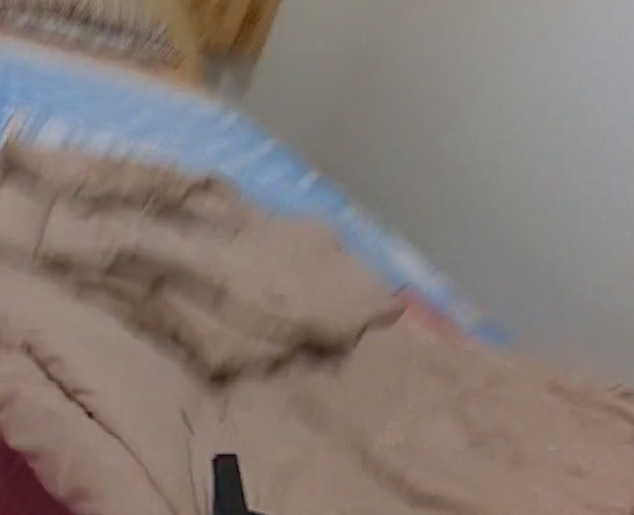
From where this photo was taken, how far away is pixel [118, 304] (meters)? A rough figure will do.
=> ~0.3 m
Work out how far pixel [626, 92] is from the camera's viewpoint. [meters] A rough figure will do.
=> ~1.4 m
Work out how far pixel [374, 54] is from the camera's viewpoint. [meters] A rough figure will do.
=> ~2.1 m
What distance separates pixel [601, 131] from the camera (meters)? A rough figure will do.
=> ~1.5 m
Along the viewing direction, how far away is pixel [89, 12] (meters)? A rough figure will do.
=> ~1.4 m
